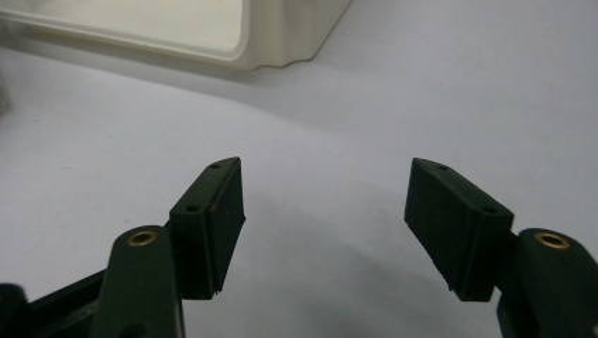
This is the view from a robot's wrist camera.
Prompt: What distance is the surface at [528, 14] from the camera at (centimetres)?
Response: 24.5 centimetres

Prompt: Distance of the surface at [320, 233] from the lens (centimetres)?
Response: 13.0 centimetres

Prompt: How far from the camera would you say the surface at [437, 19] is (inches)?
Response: 9.7 inches

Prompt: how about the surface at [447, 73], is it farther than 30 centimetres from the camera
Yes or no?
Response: no

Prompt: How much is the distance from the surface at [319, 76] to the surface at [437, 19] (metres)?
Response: 0.125 metres

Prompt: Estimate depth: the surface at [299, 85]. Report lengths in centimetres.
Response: 19.5 centimetres

